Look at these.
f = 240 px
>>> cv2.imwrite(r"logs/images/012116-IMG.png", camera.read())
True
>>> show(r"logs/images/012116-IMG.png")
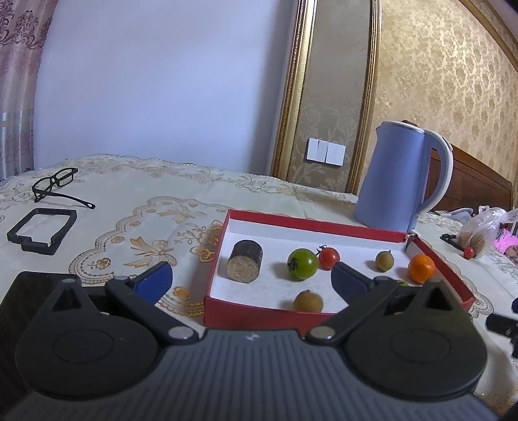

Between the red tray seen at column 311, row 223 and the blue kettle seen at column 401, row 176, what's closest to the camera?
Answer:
The red tray.
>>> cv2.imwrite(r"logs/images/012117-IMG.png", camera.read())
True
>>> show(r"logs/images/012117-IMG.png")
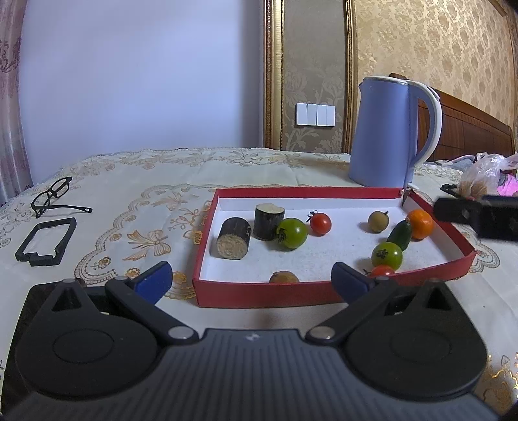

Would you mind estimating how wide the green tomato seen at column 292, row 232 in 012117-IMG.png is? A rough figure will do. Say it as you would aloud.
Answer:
Thirty-five millimetres.
